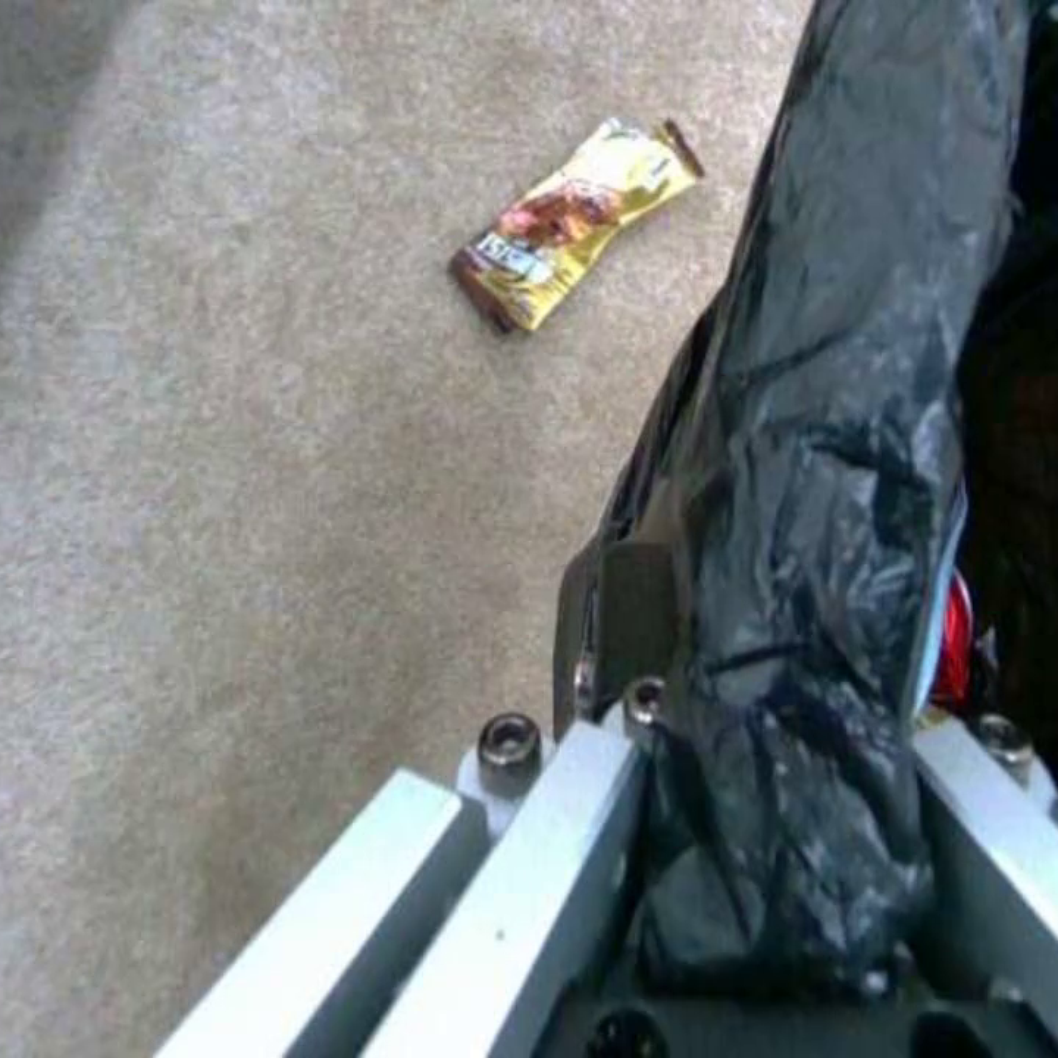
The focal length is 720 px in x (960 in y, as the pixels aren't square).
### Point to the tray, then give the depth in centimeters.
not in this picture

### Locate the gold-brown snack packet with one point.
(572, 225)

